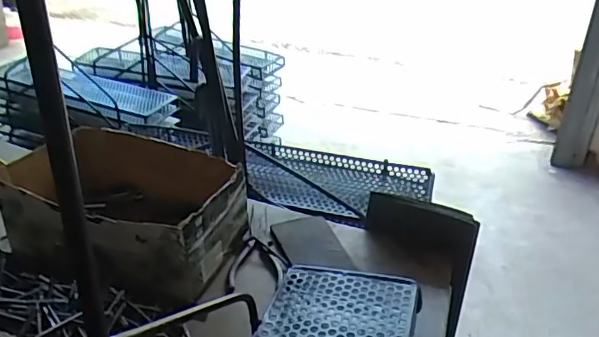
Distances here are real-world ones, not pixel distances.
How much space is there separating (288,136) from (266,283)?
1.733m

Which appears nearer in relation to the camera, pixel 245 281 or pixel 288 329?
pixel 288 329

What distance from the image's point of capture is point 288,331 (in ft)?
1.726

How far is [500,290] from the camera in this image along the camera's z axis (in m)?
1.582

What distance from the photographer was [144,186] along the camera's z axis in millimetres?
836

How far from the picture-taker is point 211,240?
67.8cm

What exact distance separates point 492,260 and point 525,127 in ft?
4.065

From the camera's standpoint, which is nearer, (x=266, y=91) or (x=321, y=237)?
(x=321, y=237)

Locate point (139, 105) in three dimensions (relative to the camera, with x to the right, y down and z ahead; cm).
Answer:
(-51.4, -20.2, 178.0)

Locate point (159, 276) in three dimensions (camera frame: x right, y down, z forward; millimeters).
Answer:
(-167, 129, 662)

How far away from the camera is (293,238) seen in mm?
783

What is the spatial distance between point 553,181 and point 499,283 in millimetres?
777

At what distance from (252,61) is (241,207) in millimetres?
1450

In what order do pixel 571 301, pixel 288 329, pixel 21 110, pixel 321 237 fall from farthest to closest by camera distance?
pixel 21 110, pixel 571 301, pixel 321 237, pixel 288 329

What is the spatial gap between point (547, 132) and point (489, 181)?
62.0 cm

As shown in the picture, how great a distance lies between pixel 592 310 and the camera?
60.41 inches

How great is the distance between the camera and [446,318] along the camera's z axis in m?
0.640

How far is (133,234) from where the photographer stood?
62.7cm

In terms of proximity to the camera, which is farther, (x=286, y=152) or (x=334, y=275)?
(x=286, y=152)

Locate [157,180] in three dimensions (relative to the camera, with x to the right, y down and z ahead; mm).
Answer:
(-214, 18, 828)

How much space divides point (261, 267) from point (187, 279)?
0.110 meters

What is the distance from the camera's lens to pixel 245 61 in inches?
83.47

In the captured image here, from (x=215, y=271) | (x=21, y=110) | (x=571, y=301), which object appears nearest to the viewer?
(x=215, y=271)
